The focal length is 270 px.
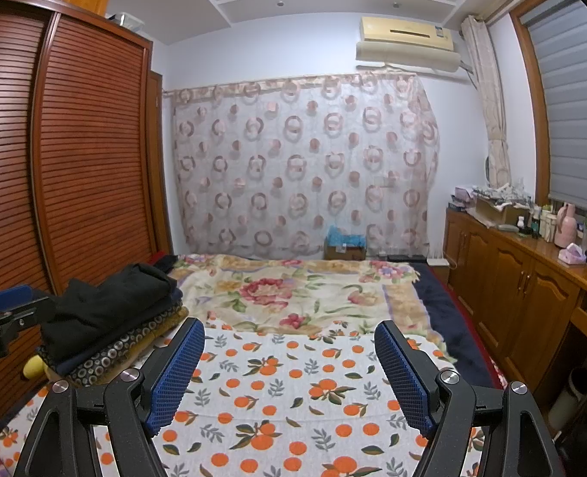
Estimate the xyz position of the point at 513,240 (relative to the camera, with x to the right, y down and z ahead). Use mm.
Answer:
(1200, -6, 1080)

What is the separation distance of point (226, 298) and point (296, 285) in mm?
347

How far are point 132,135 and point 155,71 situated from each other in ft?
4.366

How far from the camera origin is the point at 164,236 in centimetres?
219.7

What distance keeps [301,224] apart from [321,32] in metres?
1.710

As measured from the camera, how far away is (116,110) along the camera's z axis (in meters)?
0.963

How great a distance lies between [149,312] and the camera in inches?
15.81

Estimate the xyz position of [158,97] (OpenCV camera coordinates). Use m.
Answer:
(-1.201, -1.288, 1.928)

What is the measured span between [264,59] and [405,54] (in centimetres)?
115.2

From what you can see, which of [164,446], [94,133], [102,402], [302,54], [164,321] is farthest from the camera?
[302,54]

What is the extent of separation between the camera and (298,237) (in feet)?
7.317

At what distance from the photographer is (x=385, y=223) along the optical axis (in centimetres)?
208.0

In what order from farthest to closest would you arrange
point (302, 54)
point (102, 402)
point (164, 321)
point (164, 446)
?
point (302, 54) → point (164, 321) → point (164, 446) → point (102, 402)

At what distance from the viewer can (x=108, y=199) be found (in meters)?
0.994

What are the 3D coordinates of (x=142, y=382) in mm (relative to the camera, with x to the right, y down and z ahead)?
(-48, 45, 65)

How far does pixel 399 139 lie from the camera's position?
189.3cm

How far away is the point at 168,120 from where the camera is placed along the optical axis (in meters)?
2.063

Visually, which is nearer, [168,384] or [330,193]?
[168,384]

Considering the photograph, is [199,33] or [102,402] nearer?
[102,402]

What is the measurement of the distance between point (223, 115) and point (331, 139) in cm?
92.1

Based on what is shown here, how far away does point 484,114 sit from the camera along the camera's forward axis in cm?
150.1

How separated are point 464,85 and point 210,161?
2342 millimetres

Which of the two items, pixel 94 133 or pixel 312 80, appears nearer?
pixel 94 133
